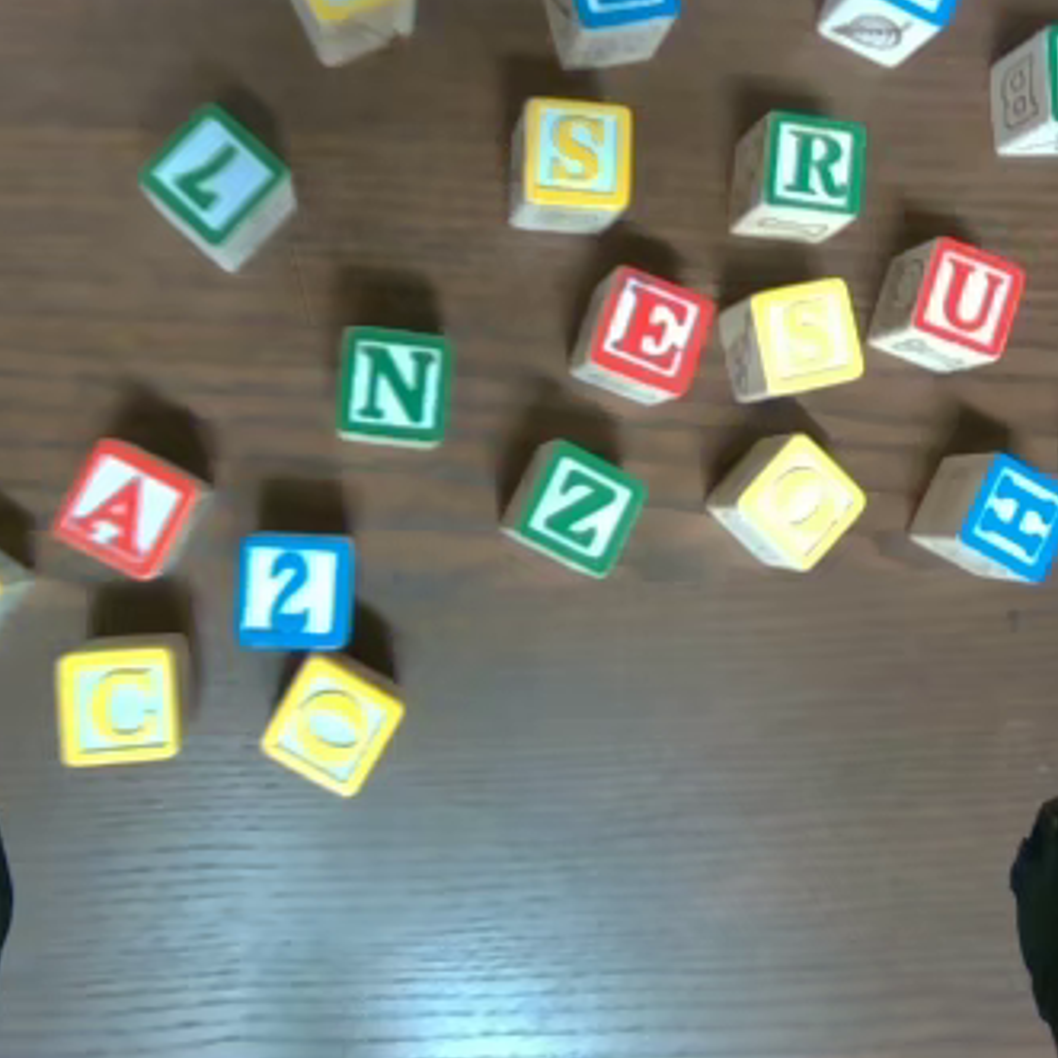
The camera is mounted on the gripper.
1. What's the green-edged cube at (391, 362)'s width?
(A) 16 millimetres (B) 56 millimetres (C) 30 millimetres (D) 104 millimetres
(C)
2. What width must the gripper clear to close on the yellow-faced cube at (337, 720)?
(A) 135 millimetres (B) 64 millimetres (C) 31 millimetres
(C)
